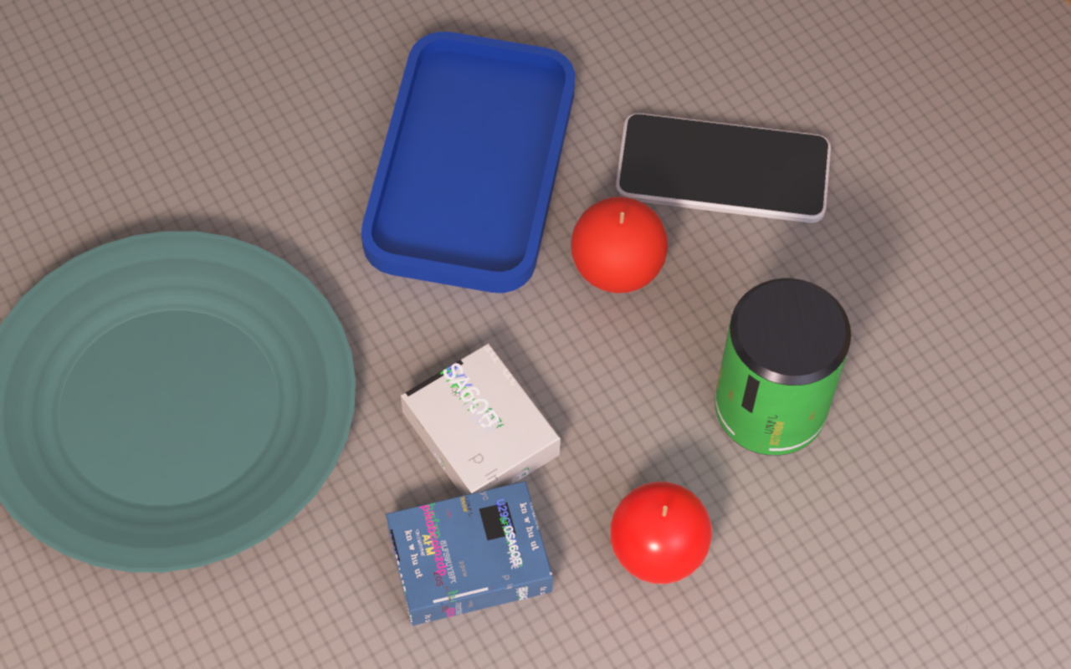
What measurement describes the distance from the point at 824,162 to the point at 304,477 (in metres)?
0.425

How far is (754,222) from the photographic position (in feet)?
4.522

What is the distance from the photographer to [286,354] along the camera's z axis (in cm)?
131.7

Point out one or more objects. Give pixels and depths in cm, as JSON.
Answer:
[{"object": "plate", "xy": [169, 401], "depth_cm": 130.4}, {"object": "box", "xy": [469, 553], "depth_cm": 123.2}]

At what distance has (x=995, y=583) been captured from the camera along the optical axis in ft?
4.121

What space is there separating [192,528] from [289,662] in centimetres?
10.6

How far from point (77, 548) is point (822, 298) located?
48.5 cm

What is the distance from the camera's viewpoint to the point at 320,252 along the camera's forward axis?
1.363m

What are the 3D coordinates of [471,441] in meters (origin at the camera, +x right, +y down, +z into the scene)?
(-0.041, 0.068, 1.268)

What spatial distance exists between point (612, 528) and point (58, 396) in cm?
37.4

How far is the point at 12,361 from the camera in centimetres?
130.4

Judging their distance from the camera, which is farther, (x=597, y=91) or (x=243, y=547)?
(x=597, y=91)

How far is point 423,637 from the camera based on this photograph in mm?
1235

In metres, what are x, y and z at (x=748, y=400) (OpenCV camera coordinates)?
(0.132, 0.041, 1.238)

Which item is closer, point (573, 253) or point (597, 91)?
point (573, 253)

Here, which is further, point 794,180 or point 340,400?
point 794,180

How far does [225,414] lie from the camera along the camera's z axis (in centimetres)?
130.1

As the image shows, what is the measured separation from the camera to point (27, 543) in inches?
49.64
